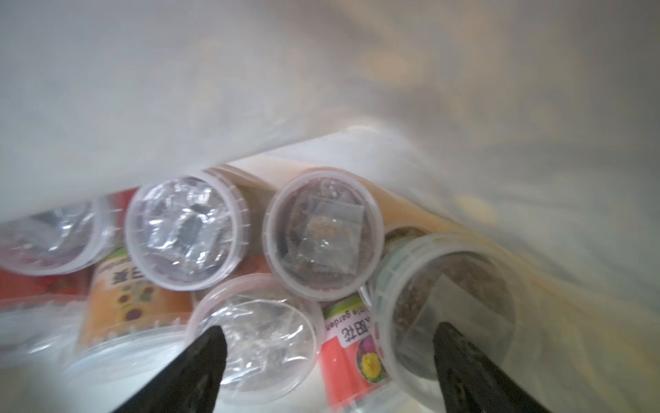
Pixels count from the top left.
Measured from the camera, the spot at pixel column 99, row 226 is 13.3 centimetres away.
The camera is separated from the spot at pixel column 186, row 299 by 13.8 centimetres.
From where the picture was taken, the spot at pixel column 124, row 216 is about 14.0 centimetres away.
